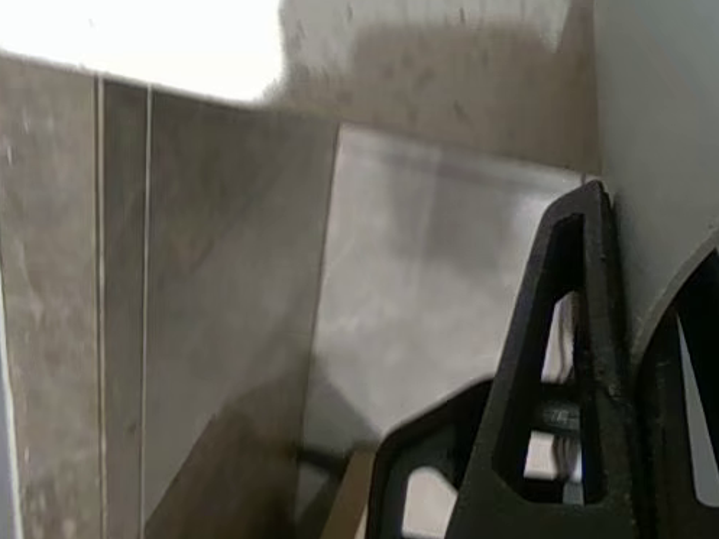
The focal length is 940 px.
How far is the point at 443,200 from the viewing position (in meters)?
1.24

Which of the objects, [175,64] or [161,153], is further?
[161,153]

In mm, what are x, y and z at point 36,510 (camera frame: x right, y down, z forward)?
(-222, 171, 719)

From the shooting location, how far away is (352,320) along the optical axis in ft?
4.47

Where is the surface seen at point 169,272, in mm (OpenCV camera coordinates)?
(-135, 2, 732)

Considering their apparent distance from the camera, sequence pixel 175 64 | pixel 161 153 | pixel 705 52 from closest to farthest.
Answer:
pixel 705 52 → pixel 175 64 → pixel 161 153

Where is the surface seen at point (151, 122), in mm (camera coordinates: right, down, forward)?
(-129, -95, 637)

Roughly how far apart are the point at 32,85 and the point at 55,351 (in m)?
0.18

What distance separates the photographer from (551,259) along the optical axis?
0.398 feet

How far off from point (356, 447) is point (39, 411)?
838 millimetres

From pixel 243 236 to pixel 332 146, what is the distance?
33.5 cm

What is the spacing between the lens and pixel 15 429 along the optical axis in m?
0.68

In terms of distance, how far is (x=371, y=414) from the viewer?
143.6 centimetres

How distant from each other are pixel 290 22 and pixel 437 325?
3.661 ft

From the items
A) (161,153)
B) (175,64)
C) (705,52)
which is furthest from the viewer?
(161,153)

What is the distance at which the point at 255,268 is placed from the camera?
3.249ft

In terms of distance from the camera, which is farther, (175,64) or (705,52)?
(175,64)

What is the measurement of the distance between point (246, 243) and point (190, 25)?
0.69m

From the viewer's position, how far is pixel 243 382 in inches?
41.44

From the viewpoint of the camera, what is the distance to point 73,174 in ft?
1.92

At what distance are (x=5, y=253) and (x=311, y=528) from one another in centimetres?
104.3

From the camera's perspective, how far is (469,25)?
223 mm
